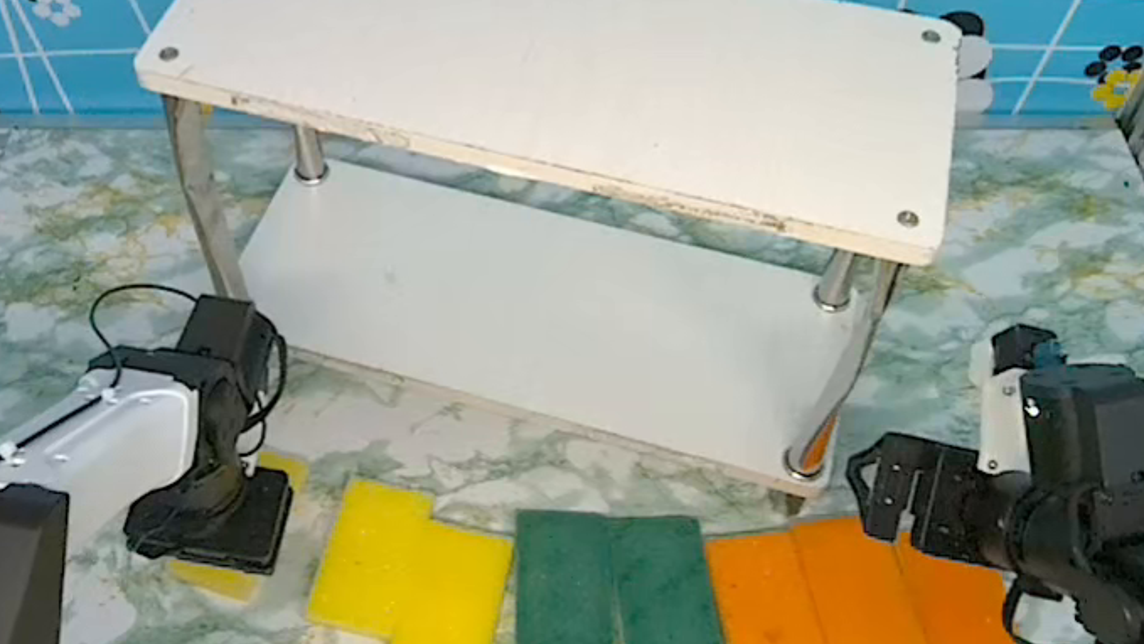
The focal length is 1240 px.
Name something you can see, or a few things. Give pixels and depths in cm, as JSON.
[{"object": "white two-tier shelf", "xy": [669, 245], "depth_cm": 105.9}]
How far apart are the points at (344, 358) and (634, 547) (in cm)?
26.4
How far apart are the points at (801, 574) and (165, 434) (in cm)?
49.8
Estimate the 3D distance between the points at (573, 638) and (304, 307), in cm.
33.2
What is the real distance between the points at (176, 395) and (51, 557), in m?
0.17
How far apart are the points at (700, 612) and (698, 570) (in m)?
0.03
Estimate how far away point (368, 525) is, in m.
0.95
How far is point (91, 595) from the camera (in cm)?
93.1
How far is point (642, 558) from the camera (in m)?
0.92
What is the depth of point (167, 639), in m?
0.91
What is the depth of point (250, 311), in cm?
81.1
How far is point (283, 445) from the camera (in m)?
1.01
